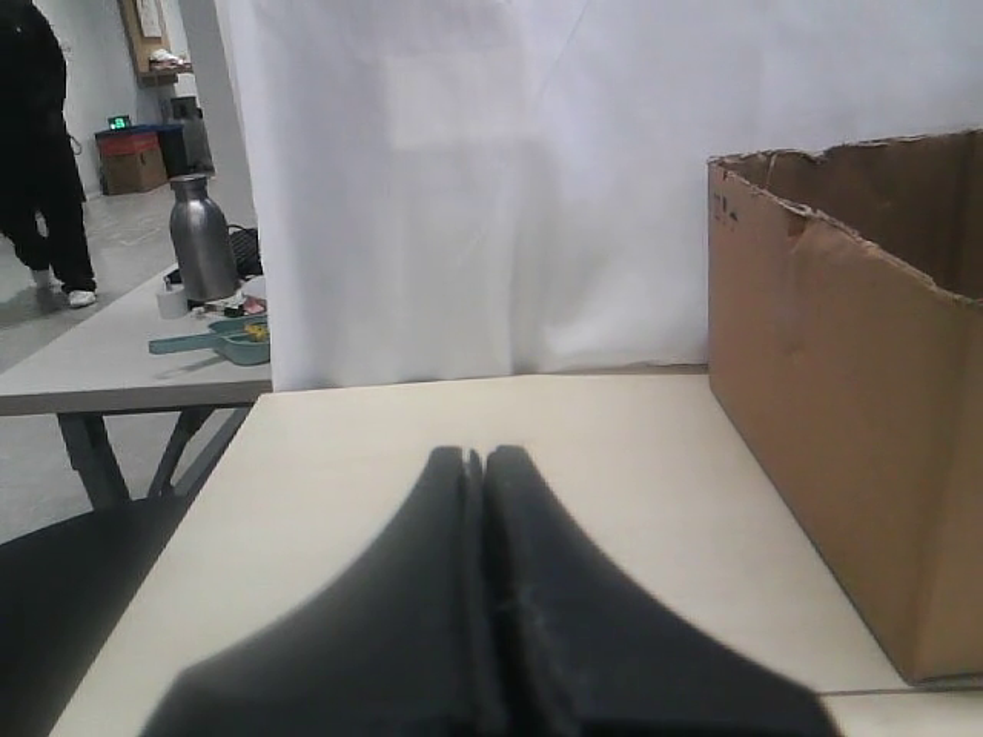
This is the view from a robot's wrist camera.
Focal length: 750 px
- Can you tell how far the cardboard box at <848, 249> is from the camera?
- roughly 36.0 centimeters
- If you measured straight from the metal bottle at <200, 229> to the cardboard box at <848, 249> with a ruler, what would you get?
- roughly 91.4 centimeters
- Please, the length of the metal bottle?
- roughly 17.8 centimeters
